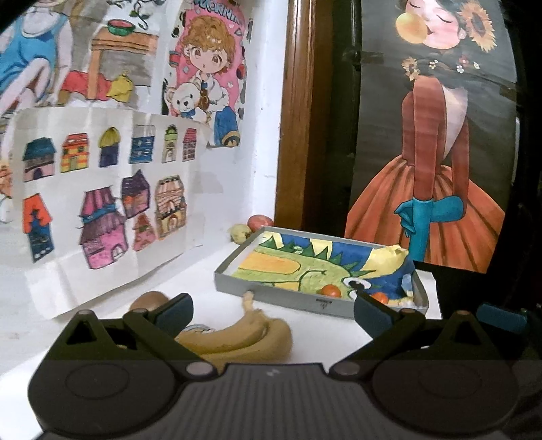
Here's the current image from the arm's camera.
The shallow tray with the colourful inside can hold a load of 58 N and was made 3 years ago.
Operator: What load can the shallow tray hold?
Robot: 58 N
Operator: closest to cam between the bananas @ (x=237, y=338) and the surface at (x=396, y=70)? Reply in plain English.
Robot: The bananas @ (x=237, y=338) is the nearer one.
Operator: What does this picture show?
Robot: A black gripper faces a white table holding a shallow tray with a colourful inside, a curved banana-like object and some round items, with cartoon-style pictures on the panels around it.
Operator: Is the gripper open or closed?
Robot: The gripper is open, with a gap between its two black fingers.
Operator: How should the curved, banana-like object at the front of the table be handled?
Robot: Grip it gently around its middle so that it is not squashed or bruised.
